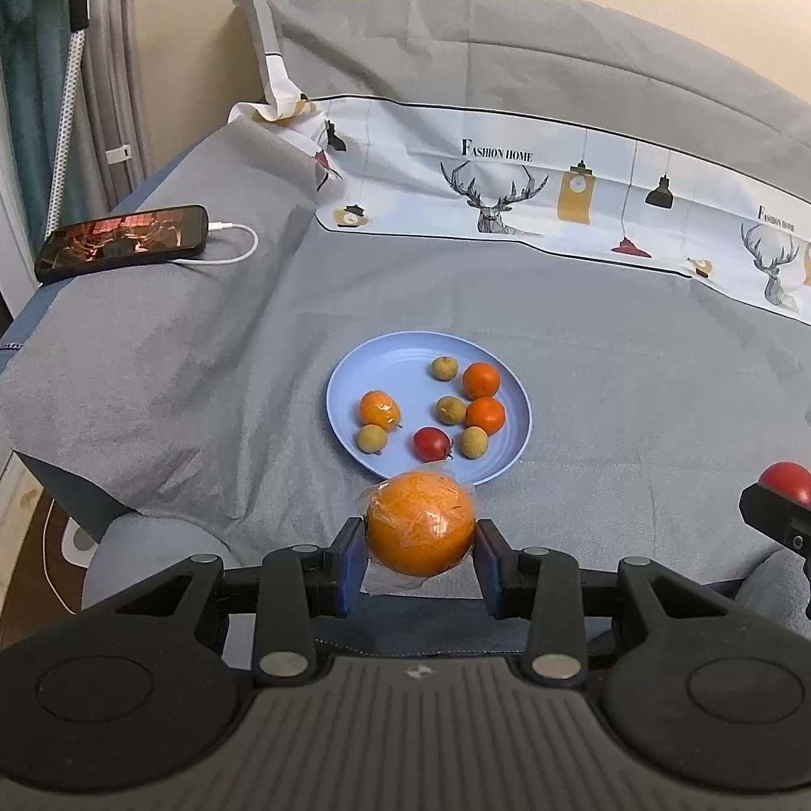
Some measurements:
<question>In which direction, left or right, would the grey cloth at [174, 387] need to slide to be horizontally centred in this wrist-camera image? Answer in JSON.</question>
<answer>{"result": "right"}</answer>
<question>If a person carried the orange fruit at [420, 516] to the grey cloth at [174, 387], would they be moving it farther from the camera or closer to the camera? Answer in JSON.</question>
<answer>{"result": "farther"}</answer>
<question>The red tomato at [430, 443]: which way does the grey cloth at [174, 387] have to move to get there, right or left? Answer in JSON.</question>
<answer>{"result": "right"}</answer>
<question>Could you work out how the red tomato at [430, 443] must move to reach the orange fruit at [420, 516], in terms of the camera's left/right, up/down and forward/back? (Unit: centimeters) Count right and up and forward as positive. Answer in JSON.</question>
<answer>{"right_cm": -0.7, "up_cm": -0.6, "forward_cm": -26.8}</answer>
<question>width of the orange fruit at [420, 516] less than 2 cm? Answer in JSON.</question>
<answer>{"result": false}</answer>
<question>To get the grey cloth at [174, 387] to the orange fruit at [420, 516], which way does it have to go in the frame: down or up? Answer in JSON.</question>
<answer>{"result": "down"}</answer>
